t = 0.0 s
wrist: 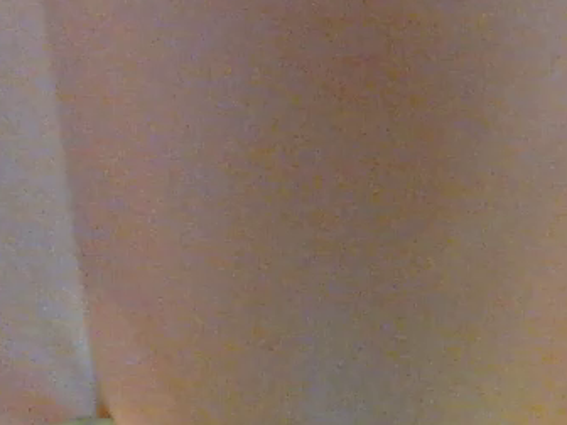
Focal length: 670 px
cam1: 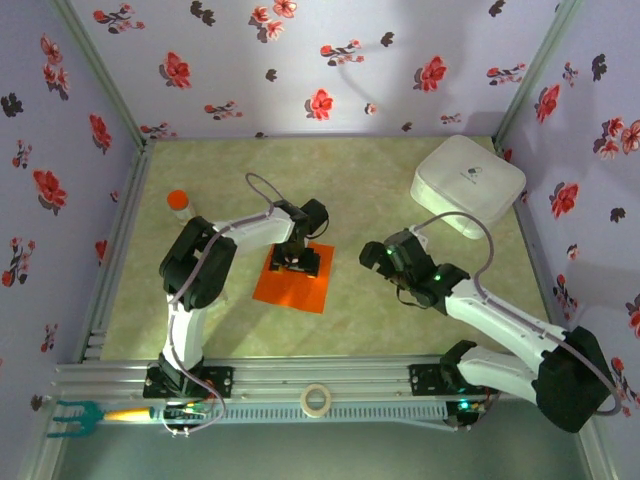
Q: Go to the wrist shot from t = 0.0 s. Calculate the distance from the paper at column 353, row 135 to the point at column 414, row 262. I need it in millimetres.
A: 17 mm.
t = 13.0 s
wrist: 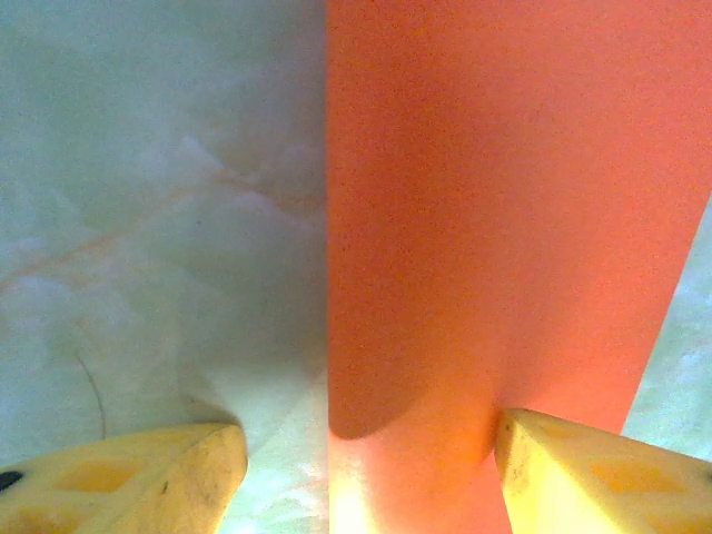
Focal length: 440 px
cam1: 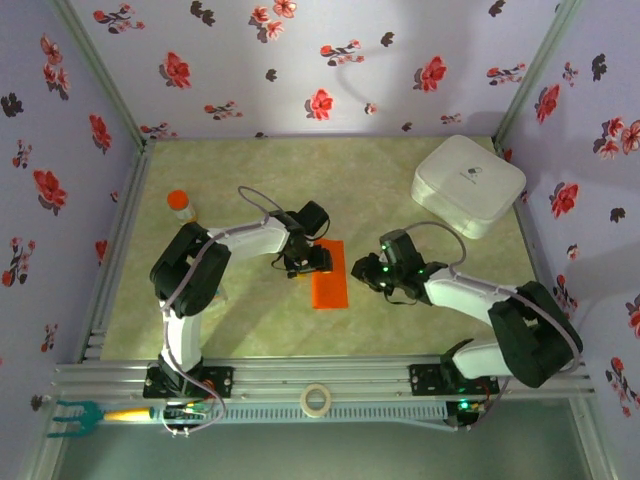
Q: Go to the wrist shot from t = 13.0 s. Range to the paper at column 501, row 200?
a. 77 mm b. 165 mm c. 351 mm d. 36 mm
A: a.
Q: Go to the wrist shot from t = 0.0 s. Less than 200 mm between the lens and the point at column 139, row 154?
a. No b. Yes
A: b.
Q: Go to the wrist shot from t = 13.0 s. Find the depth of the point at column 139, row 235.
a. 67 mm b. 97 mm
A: a.
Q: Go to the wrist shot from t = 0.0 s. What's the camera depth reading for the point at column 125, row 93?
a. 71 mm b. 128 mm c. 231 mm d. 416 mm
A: a.
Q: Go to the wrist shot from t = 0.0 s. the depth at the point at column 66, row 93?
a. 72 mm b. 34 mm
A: a.
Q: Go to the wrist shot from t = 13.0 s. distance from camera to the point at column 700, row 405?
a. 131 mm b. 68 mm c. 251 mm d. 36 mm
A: a.
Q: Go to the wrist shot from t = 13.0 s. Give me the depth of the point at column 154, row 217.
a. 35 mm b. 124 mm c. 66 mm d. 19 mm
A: c.
